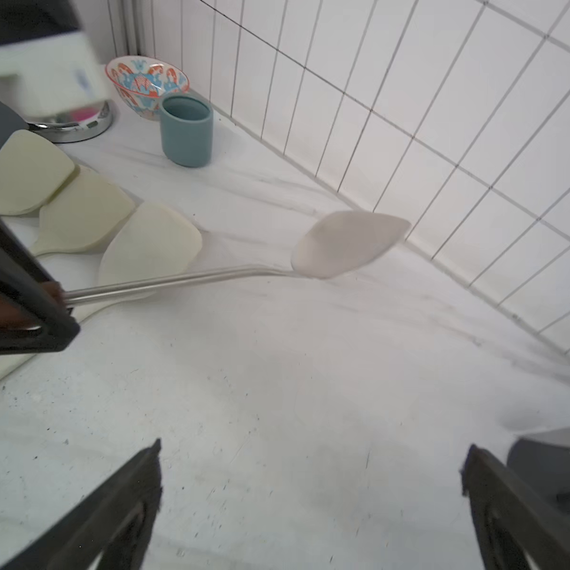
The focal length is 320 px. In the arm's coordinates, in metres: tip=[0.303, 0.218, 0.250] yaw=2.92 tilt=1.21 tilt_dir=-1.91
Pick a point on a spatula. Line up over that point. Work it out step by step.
Spatula: at (85, 212)
Where the gripper would land: (237, 544)
Offset right in the image ≈ -0.223 m
Offset up in the image ≈ 0.275 m
Image right, in the arm's axes = (cos(yaw), sin(yaw)) = (cos(2.92), sin(2.92)) = (-0.976, 0.220)
Image up, in the arm's axes = (-sin(yaw), cos(yaw)) = (-0.220, -0.976)
Move = offset right * image right + offset up * image up = -0.223 * (-0.976, 0.220) + 0.275 * (-0.220, -0.976) = (0.157, -0.317) m
Target = tip + move = (0.303, 0.218) + (0.157, -0.317) = (0.460, -0.099) m
Distance to move = sqrt(0.157^2 + (-0.317)^2) = 0.354 m
Lined up to begin with (within 0.02 m)? 0.354 >= 0.02, so no
